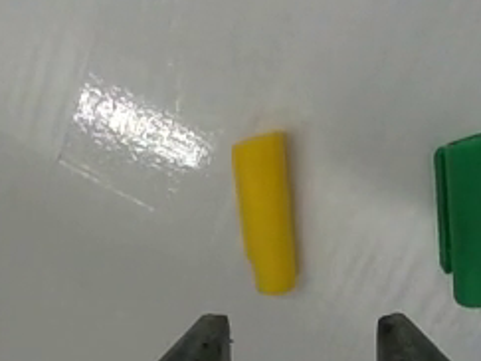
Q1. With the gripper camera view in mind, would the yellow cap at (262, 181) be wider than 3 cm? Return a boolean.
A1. false

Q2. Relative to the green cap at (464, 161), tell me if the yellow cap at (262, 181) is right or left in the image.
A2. left

